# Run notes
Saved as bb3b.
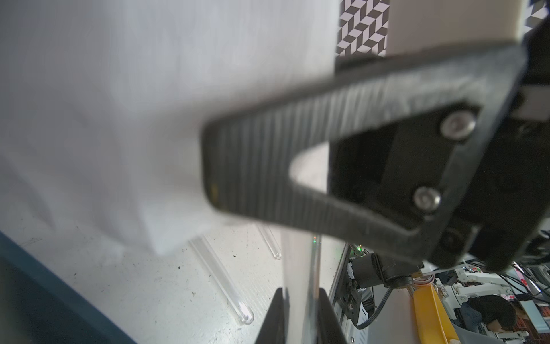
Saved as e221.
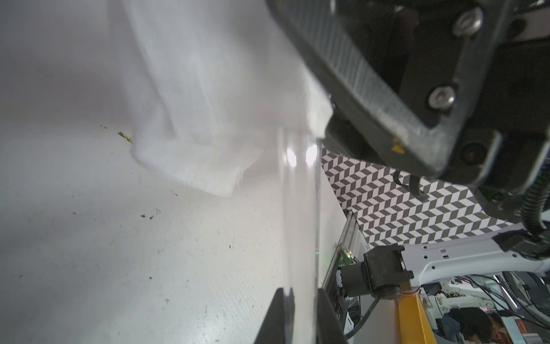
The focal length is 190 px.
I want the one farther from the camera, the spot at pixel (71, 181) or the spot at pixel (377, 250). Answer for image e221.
That would be the spot at pixel (377, 250).
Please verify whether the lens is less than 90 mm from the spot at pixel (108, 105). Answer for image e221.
no
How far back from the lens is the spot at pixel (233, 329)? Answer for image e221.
The spot at pixel (233, 329) sits about 216 mm away.
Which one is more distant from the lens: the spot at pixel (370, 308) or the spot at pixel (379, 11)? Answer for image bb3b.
The spot at pixel (379, 11) lies farther out.
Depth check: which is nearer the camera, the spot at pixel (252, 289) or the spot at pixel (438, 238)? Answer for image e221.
It looks like the spot at pixel (252, 289) is nearer.
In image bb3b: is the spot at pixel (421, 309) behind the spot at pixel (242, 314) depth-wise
yes
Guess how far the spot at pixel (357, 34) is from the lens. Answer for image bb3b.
Roughly 571 mm from the viewpoint.
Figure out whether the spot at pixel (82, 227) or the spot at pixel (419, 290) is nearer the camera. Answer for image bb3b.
The nearer one is the spot at pixel (82, 227).
